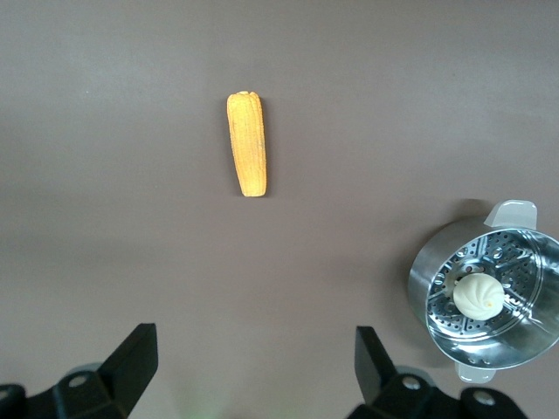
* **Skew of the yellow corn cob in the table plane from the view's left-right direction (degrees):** 85
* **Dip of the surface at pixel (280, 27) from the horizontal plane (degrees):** 0
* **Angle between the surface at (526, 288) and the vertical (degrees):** 73
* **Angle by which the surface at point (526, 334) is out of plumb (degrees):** 10
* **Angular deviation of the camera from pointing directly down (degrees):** 13
